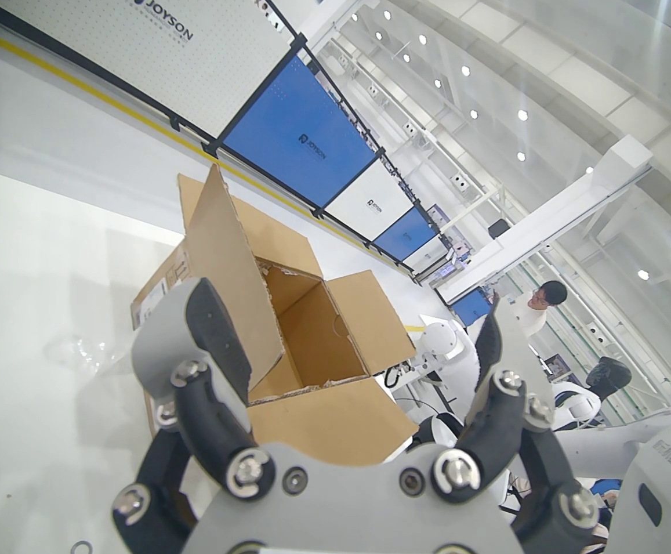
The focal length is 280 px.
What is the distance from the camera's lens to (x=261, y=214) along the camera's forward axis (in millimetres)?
552

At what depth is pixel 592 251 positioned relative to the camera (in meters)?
6.934

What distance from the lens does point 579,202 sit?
5.381m

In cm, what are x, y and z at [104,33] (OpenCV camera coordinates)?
(-141.0, -147.5, 163.1)

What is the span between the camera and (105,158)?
1.495 m

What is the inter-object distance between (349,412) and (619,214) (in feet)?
29.089

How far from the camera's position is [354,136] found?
118.57 inches

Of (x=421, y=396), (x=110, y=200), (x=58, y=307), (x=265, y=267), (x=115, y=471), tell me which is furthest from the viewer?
(x=421, y=396)

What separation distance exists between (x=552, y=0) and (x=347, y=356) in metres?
7.765

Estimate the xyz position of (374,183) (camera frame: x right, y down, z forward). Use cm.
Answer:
(53.0, -127.3, 375.9)

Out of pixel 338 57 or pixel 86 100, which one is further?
pixel 338 57

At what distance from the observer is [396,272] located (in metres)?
5.494

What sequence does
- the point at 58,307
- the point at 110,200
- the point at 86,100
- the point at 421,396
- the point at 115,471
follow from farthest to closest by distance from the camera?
the point at 421,396 → the point at 86,100 → the point at 110,200 → the point at 58,307 → the point at 115,471

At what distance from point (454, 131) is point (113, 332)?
885.8 centimetres

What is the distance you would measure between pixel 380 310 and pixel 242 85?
2.386m

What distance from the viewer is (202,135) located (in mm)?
2392

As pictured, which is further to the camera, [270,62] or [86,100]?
[270,62]

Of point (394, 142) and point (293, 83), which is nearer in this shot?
point (293, 83)

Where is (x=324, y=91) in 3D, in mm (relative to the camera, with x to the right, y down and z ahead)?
(-101, -1655, 2483)

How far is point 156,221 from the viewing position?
4.934 feet

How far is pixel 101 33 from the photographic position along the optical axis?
63.93 inches

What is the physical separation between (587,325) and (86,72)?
1006.0cm

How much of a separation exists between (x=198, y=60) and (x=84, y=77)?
718 mm
